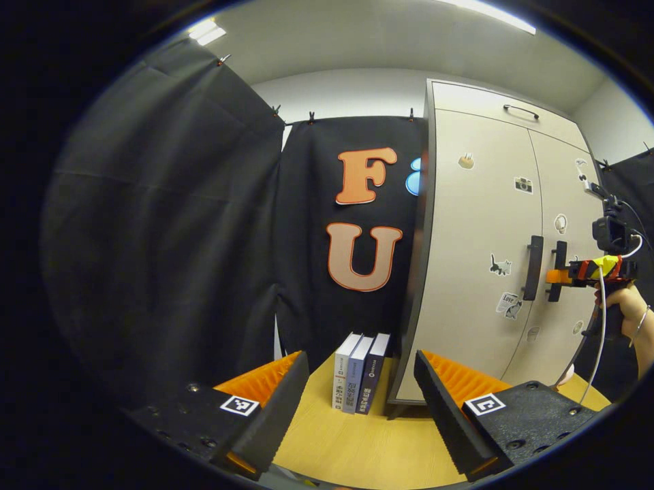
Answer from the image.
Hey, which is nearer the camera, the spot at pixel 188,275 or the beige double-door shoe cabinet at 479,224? Closer: the beige double-door shoe cabinet at 479,224
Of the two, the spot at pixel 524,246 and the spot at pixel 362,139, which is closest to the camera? Going with the spot at pixel 524,246.
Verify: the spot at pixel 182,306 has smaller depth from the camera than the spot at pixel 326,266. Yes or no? yes
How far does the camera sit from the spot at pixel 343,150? Looks like 39.7in.
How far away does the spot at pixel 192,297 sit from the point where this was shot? That's 24.8in.
